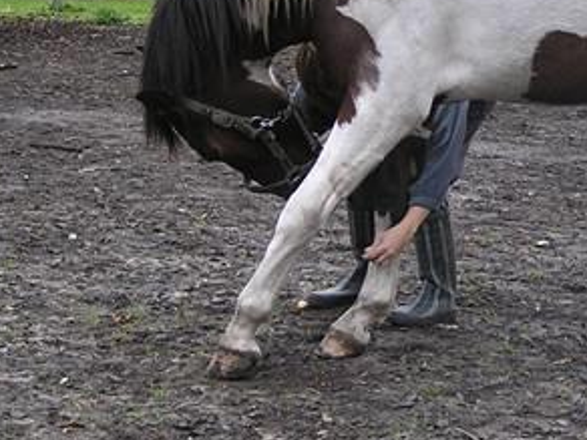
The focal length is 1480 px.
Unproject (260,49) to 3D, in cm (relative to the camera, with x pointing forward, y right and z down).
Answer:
(495, -11, -57)

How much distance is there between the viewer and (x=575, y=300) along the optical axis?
19.3ft

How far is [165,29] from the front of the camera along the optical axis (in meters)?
4.83

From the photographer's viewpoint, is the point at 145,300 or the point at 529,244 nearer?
the point at 145,300

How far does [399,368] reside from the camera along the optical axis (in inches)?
193

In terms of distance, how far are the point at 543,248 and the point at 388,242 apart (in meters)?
2.14

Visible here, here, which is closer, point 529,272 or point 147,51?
point 147,51

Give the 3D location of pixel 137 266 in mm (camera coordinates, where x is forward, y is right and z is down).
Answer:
(6156, -642, 190)

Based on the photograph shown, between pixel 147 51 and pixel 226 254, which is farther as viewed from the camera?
pixel 226 254

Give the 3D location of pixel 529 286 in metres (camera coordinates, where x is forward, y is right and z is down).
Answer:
(6.08, 0.97, 0.27)

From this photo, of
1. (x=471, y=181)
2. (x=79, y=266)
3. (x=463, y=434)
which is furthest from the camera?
(x=471, y=181)

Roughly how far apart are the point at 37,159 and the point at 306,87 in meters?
3.53

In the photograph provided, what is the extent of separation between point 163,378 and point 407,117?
113cm

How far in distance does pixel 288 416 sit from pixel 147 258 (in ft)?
6.78

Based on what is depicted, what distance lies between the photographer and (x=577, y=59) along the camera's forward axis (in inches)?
188

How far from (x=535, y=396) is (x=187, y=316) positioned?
1412 millimetres

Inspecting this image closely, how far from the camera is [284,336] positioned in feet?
17.4

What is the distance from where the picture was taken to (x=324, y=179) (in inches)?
184

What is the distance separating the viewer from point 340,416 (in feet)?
14.4

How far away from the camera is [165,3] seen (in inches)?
190

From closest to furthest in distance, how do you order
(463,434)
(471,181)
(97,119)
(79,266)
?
(463,434) → (79,266) → (471,181) → (97,119)

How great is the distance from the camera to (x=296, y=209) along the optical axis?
4.68 m

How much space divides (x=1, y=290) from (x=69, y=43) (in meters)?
9.53
